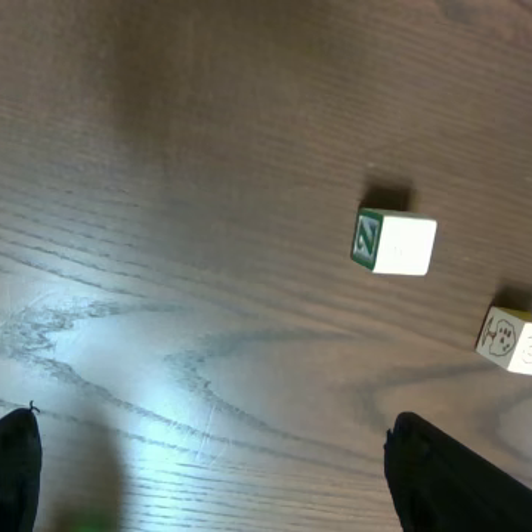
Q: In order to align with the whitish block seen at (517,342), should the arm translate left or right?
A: It's right for the whitish block seen at (517,342).
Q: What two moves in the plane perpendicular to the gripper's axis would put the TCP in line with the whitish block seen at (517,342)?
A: It's 6.7 in to the right and 3.3 in down.
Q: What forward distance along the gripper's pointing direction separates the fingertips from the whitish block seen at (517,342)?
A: Estimated 6.0 in.
